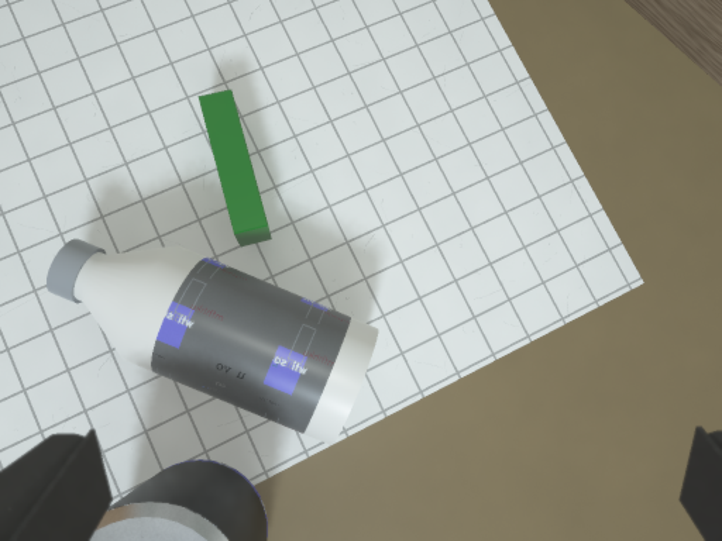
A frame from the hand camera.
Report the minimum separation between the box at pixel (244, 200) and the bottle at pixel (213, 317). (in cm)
approx. 1.6 cm
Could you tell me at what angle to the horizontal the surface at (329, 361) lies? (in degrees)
approx. 10 deg
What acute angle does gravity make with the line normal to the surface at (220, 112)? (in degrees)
approx. 0 deg
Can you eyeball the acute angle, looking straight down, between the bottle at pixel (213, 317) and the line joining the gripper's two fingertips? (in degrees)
approx. 23 deg
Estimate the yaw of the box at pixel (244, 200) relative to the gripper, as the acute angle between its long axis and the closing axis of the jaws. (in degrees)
approx. 74 deg
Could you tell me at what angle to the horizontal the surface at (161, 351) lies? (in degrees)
approx. 39 deg
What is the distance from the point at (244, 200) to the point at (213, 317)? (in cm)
approx. 7.2 cm
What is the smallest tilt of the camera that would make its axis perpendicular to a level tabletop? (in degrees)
approx. 11 deg
